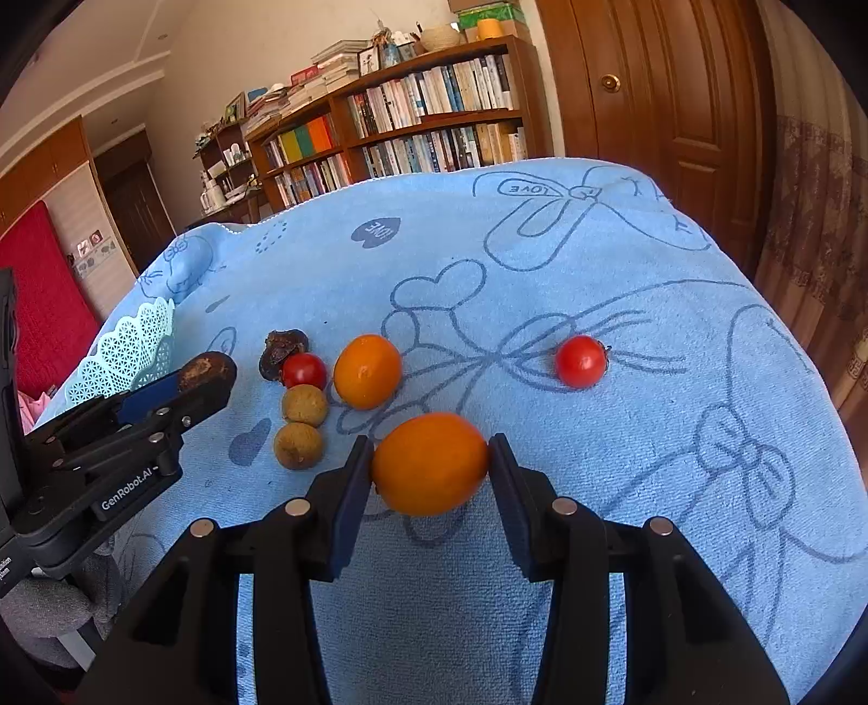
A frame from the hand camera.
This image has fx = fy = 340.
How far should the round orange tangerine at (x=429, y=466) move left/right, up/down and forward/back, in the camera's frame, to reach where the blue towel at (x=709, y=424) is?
142 millimeters right, then 1 millimeter up, then 18 millimeters forward
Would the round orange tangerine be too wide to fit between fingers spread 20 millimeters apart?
yes
